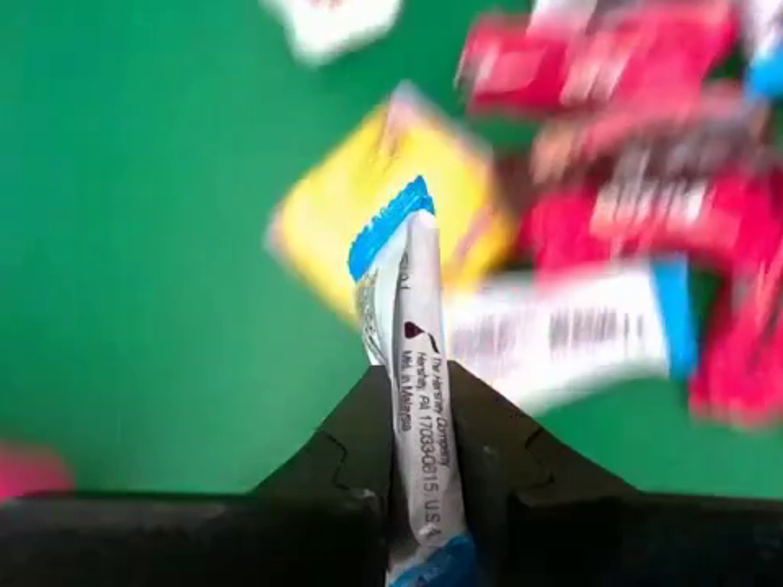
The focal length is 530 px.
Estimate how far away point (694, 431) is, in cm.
18.0
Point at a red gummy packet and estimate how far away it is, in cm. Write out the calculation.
Position in the image: (548, 66)
Endpoints: (459, 68), (729, 48)
Apparent size = √((729 - 459)² + (68 - 48)²) = 271 px
Actual size ≈ 9.2 cm
Depth = focal length · actual size / apparent size = 530 · 9.2 / 271 = 18.0 cm
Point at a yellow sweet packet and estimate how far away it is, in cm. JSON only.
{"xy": [406, 144], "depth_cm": 20.4}
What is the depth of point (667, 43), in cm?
18.2
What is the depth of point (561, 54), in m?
0.188
